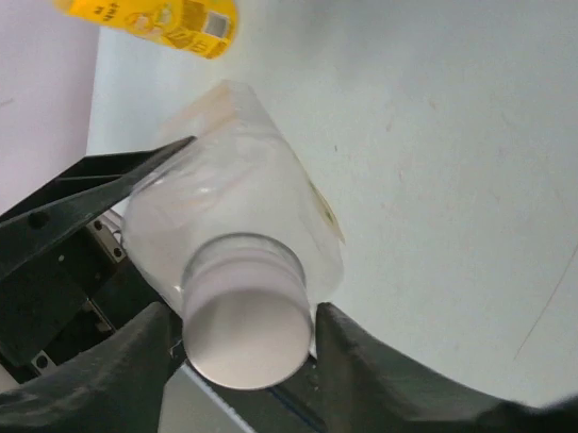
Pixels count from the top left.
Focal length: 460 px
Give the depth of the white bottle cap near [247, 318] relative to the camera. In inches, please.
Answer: 5.2
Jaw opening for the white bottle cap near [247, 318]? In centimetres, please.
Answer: 3.7
